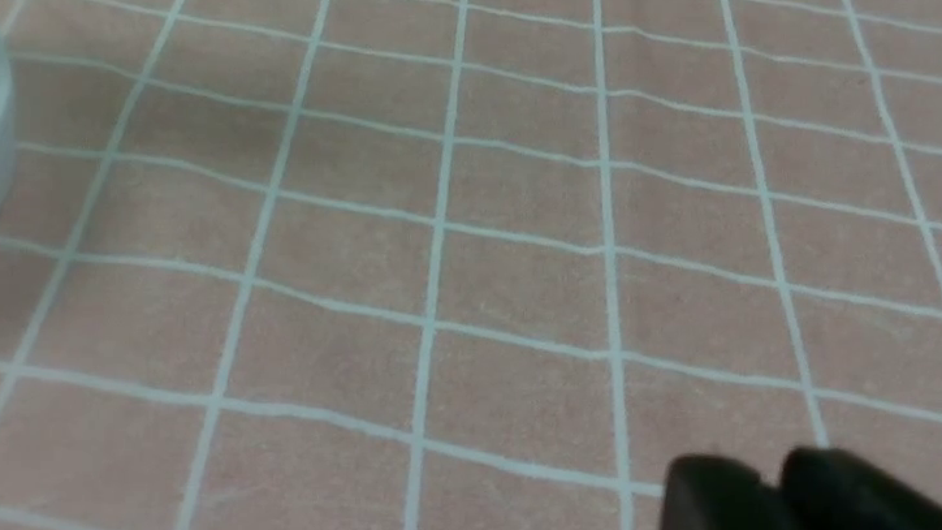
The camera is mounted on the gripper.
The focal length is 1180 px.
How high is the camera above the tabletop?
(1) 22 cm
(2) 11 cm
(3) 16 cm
1
